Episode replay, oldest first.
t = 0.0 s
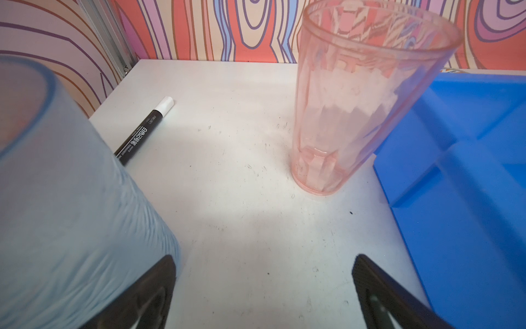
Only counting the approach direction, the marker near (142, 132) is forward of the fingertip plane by 159 millimeters.
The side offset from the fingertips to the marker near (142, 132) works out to 147 millimeters left.
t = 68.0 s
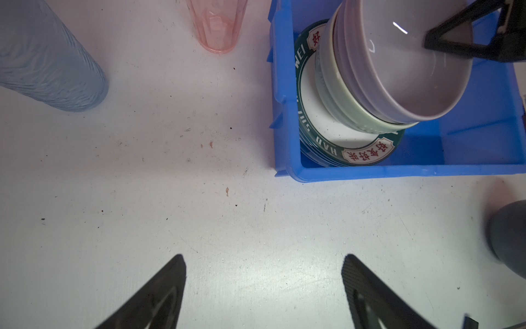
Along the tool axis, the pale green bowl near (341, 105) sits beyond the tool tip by 141 millimeters.
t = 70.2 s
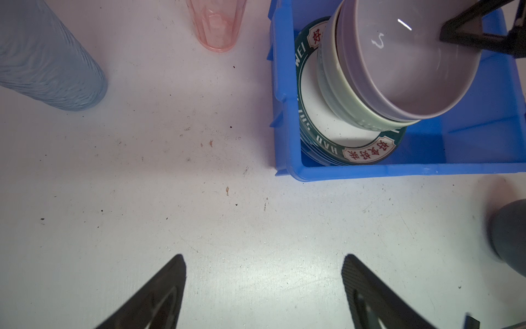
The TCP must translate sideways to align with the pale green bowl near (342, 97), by 84 millimeters right.
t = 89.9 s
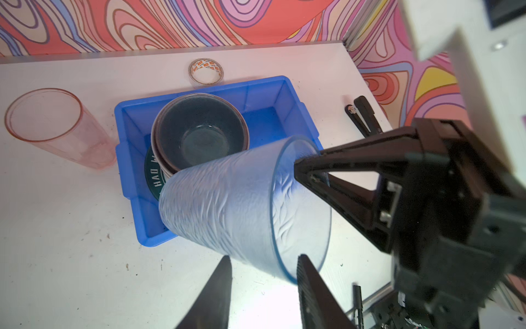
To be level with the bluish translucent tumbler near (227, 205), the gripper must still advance 20 millimeters.
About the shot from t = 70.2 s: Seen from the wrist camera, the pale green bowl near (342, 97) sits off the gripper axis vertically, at 57 millimeters up.
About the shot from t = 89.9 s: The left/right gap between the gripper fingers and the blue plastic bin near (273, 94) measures 29 millimeters right.
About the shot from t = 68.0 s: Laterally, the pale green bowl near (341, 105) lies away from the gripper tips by 86 millimeters right.
